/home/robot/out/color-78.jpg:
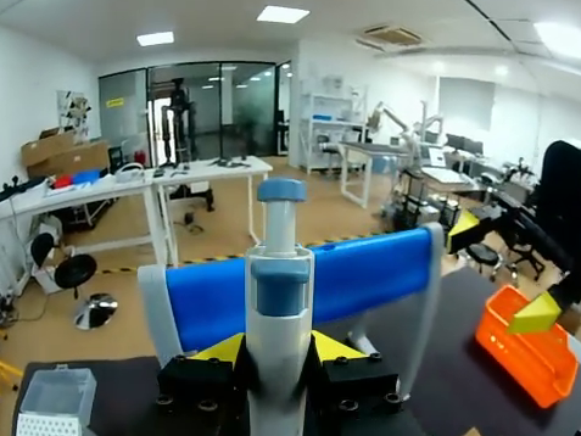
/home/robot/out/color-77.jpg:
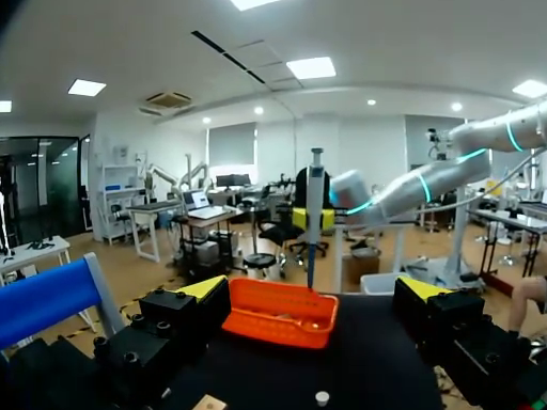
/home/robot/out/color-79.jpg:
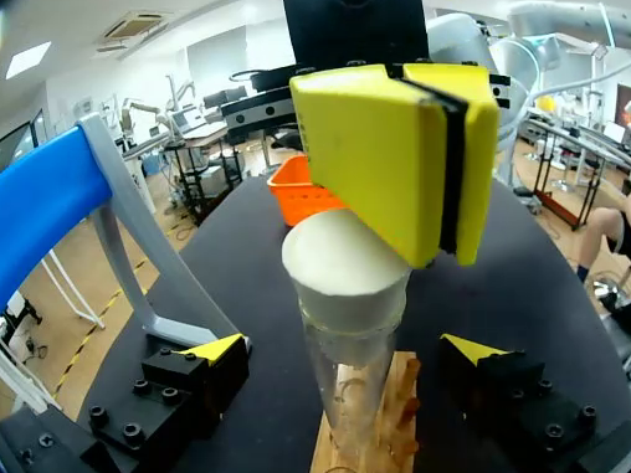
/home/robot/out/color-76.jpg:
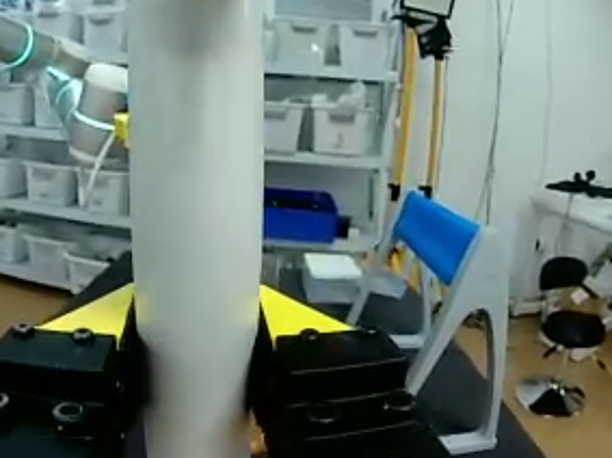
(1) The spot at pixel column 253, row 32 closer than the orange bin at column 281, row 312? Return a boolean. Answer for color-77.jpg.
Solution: False
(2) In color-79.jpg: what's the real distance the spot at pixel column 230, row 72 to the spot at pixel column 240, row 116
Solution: approx 6.0 m
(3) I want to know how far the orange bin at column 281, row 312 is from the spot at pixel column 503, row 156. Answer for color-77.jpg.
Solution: About 6.2 m apart.
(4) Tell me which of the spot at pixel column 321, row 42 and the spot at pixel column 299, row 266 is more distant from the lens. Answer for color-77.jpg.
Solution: That's the spot at pixel column 299, row 266.
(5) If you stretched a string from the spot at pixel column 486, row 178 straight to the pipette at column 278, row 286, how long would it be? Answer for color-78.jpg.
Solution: Looks like 2.6 m.
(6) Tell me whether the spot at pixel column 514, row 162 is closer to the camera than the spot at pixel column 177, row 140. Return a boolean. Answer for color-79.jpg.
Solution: False
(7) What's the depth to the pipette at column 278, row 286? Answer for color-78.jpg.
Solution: I'd estimate 0.1 m.
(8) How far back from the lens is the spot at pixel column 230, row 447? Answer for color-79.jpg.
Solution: The spot at pixel column 230, row 447 sits about 0.2 m away.
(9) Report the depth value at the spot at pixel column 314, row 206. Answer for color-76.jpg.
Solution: The spot at pixel column 314, row 206 sits about 2.5 m away.
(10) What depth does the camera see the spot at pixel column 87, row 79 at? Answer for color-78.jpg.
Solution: It's roughly 3.2 m from the lens.
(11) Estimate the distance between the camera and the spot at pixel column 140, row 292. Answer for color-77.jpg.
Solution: 2.0 m or so.
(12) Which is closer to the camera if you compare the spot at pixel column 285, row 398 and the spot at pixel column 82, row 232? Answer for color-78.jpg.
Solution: The spot at pixel column 285, row 398 is the nearer one.
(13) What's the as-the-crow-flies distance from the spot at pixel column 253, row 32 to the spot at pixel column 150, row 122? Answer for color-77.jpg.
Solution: 3.9 m or so.
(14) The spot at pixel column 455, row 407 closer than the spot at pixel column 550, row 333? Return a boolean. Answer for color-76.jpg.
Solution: True
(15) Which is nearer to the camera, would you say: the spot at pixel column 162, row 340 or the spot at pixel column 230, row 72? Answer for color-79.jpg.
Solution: The spot at pixel column 162, row 340 is closer.
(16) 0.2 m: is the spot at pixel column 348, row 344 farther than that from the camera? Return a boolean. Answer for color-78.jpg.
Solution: True
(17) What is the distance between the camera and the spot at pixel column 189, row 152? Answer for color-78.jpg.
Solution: 2.8 m.
